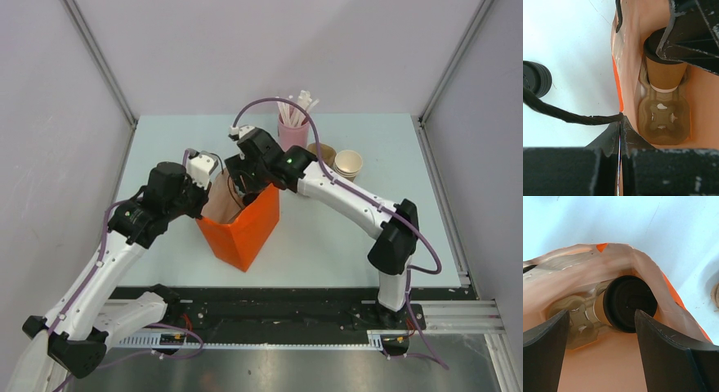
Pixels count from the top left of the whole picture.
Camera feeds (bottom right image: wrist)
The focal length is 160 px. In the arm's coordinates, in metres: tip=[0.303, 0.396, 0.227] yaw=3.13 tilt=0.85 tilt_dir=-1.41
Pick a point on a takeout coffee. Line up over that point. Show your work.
Takeout coffee: at (629, 303)
Going straight down, the gripper lands at: (613, 303)
Error right in the image ≈ 0.023 m
Error up in the image ≈ 0.000 m
Image right, in the arm's axes = (cos(yaw), sin(yaw)) = (cos(3.13), sin(3.13)) = (-1.000, 0.012)
Image up, in the arm's axes = (-sin(yaw), cos(yaw)) = (-0.012, -1.000)
Move = error right × image right + error up × image up = 0.023 × (-1.000, 0.012) + 0.000 × (-0.012, -1.000) = (-0.023, 0.000) m
New position = tip + move = (0.303, 0.396) + (-0.023, 0.000) = (0.280, 0.396) m
Length of the move = √((-0.023)² + 0.000²) = 0.023 m
Lined up before moving (within 0.02 m)? 0.023 ≥ 0.02, so no
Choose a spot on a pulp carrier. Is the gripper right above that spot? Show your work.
Pulp carrier: at (575, 318)
Going straight down, the gripper lands at: (613, 303)
Error right in the image ≈ -0.104 m
Error up in the image ≈ -0.049 m
Image right, in the arm's axes = (cos(yaw), sin(yaw)) = (cos(3.13), sin(3.13)) = (-1.000, 0.012)
Image up, in the arm's axes = (-sin(yaw), cos(yaw)) = (-0.012, -1.000)
Move = error right × image right + error up × image up = -0.104 × (-1.000, 0.012) + (-0.049) × (-0.012, -1.000) = (0.105, 0.048) m
New position = tip + move = (0.303, 0.396) + (0.105, 0.048) = (0.408, 0.444) m
Length of the move = √(0.105² + 0.048²) = 0.115 m
Lined up (within 0.02 m)? 0.115 ≥ 0.02, so no
